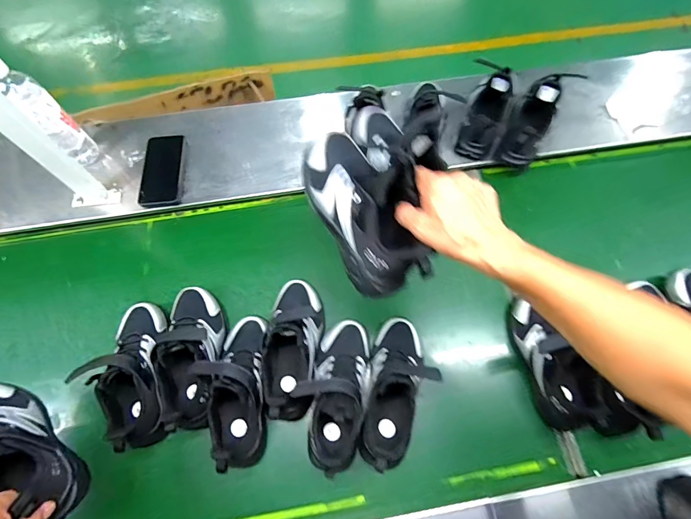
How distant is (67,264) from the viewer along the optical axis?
0.70 metres

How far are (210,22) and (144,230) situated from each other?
1.88 meters

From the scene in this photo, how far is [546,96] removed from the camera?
0.69 metres

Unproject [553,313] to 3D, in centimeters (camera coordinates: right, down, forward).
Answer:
(18.8, 4.9, 32.8)

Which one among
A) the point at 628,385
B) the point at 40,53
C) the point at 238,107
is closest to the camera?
the point at 628,385

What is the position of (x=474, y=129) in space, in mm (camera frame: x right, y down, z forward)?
(254, -255, 714)

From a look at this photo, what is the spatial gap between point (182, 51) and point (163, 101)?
1.18 metres

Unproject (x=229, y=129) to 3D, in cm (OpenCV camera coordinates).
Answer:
(-24.9, -27.9, 78.9)

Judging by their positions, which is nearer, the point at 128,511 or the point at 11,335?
the point at 128,511

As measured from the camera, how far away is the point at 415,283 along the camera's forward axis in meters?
0.70

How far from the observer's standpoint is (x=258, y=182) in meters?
0.76

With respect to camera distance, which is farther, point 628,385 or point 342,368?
point 342,368

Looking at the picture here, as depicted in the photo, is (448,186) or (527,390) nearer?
(448,186)

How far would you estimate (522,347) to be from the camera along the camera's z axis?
610mm

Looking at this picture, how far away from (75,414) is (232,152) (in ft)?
1.79

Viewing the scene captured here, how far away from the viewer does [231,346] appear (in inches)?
23.65

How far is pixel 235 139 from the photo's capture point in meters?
0.78

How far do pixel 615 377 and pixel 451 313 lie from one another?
373 millimetres

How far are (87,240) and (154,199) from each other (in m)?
0.15

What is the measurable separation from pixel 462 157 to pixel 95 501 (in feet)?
2.93

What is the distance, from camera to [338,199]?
418mm

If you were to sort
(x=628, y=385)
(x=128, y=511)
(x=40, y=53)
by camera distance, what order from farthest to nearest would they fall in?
(x=40, y=53)
(x=128, y=511)
(x=628, y=385)

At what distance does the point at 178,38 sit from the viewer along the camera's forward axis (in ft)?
6.53
